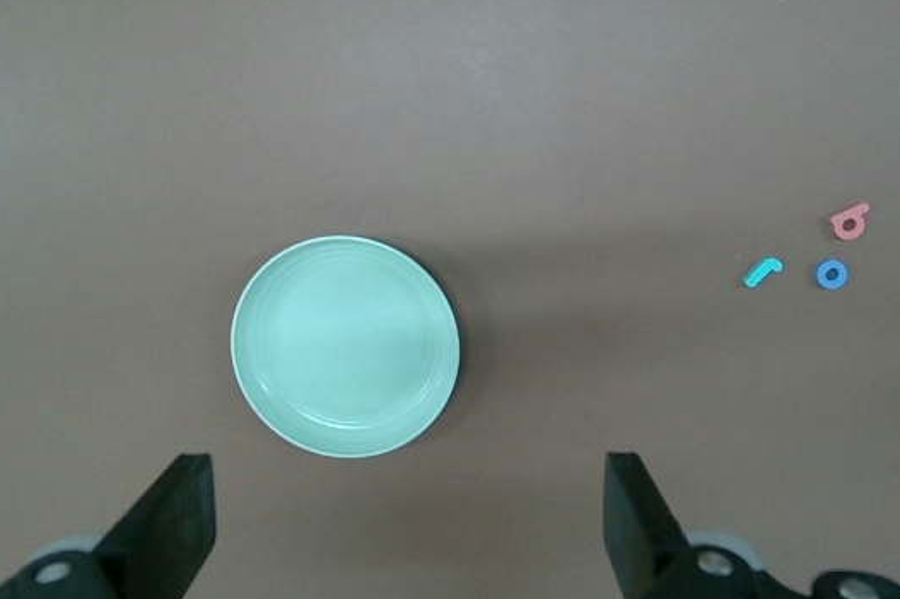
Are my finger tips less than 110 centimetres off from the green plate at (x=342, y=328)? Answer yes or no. yes
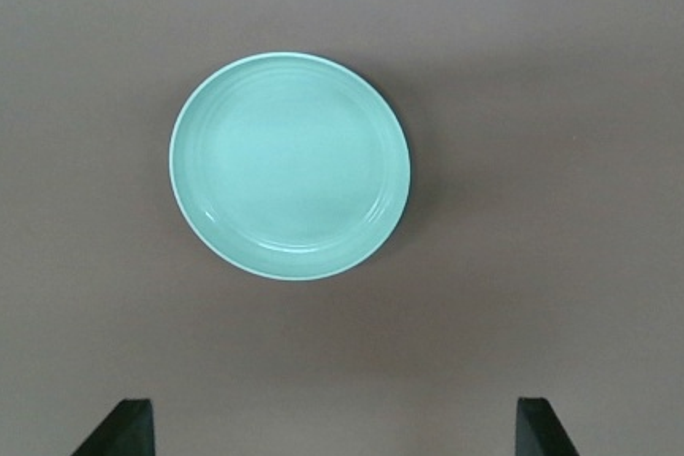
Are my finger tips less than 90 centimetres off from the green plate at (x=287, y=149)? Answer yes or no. yes
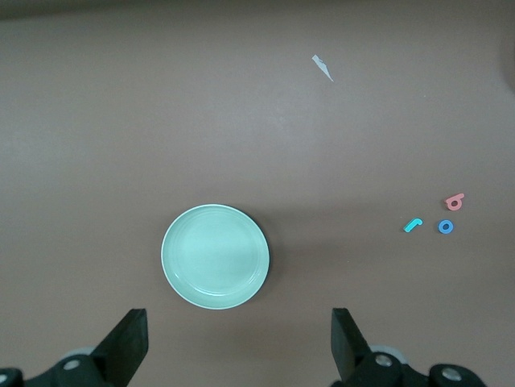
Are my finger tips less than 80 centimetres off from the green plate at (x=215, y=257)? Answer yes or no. yes
